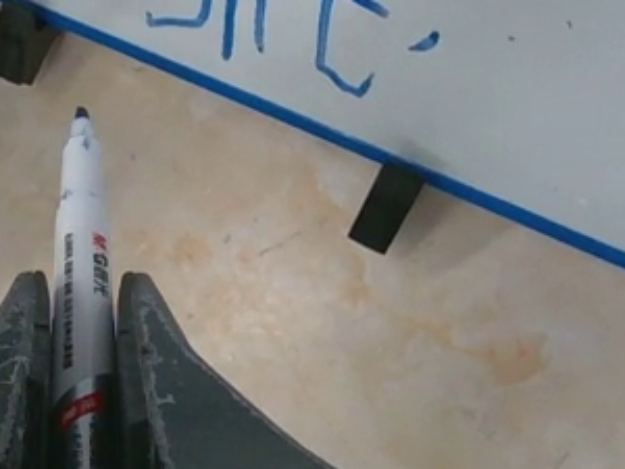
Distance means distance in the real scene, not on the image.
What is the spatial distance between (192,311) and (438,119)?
11.3 cm

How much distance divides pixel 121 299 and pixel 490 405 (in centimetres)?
20.6

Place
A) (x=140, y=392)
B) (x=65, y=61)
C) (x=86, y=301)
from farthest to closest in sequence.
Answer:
1. (x=65, y=61)
2. (x=86, y=301)
3. (x=140, y=392)

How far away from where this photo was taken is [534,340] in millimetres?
304

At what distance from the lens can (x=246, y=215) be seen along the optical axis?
0.32 meters

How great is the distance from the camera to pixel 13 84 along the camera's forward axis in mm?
345

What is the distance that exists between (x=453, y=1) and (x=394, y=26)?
1.9cm

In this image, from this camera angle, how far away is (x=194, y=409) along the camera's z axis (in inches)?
3.44

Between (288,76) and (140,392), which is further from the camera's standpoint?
(288,76)

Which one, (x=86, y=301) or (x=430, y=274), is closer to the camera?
(x=86, y=301)

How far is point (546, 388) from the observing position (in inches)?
11.92

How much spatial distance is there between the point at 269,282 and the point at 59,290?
198 millimetres

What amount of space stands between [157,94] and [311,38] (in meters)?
0.08

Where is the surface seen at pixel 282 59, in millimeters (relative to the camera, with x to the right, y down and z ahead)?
(-10, -54, 281)

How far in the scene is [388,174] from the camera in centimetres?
28.0

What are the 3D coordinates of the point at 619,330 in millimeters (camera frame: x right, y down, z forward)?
(90, 28, 300)

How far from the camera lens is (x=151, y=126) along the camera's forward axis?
1.091ft

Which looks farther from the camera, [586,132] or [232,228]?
[232,228]

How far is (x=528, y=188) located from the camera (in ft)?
0.90

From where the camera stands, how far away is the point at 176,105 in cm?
33.1

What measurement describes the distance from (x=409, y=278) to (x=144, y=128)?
0.11 meters

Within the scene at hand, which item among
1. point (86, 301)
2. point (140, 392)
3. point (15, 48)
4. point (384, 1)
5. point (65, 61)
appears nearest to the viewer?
point (140, 392)

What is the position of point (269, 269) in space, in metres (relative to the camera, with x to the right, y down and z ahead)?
(-0.016, 0.012, 0.321)
